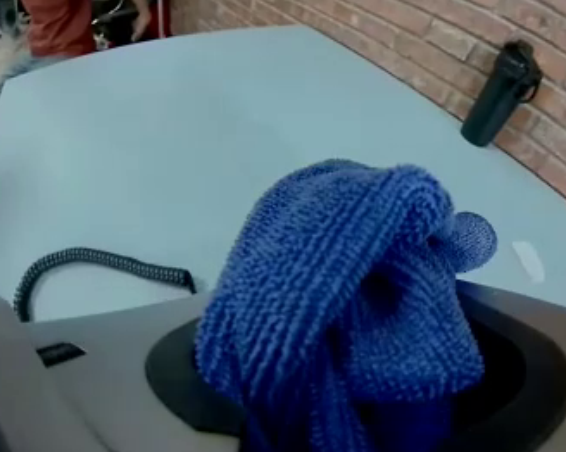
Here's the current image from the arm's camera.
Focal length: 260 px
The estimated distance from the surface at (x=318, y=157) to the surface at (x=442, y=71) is 37 cm.
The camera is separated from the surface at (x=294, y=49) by 54 cm.
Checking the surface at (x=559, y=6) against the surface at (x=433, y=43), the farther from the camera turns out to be the surface at (x=433, y=43).
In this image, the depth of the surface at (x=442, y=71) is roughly 41 cm.
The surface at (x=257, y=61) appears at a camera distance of 48 cm.
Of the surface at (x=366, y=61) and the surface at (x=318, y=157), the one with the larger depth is the surface at (x=366, y=61).
